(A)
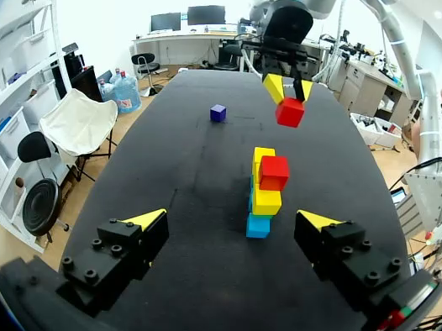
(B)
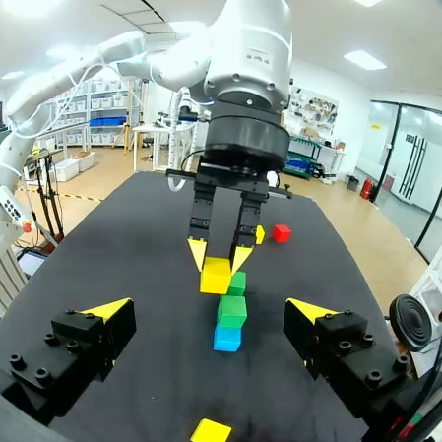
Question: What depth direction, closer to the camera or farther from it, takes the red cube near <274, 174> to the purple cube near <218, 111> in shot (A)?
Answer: Farther.

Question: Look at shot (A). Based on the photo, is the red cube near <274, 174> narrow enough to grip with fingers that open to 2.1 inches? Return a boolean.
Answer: True

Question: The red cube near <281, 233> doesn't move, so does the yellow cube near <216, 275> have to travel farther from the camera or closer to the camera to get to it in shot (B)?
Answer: Farther.

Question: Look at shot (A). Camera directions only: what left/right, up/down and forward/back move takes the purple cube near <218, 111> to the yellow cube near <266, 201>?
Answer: Right: 2.9 inches / down: 6.1 inches / back: 9.5 inches.

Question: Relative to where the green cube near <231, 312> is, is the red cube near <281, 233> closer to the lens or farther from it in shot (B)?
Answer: Farther.

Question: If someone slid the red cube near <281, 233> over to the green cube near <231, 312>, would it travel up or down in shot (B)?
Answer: Down.

